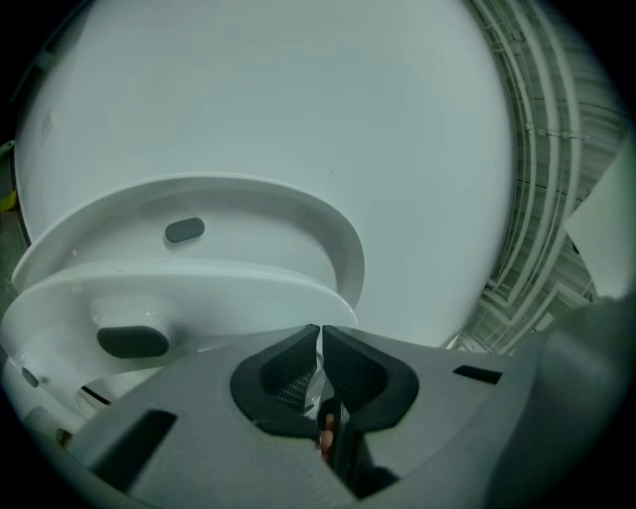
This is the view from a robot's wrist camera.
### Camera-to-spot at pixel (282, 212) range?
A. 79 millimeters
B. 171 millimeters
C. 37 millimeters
B. 171 millimeters

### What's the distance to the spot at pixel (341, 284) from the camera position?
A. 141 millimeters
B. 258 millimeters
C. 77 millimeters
B. 258 millimeters

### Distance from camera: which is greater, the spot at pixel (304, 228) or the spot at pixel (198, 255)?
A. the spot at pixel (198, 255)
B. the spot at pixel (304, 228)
B. the spot at pixel (304, 228)

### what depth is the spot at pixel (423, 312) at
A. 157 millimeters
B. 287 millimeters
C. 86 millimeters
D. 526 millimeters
D. 526 millimeters

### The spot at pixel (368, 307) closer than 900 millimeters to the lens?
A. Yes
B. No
A. Yes

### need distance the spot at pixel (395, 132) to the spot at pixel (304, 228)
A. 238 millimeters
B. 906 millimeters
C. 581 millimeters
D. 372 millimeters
A. 238 millimeters

